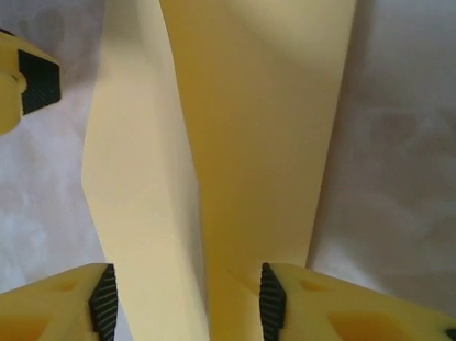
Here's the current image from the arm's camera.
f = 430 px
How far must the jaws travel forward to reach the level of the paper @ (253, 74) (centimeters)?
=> 4.4
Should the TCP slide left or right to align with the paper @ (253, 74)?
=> right
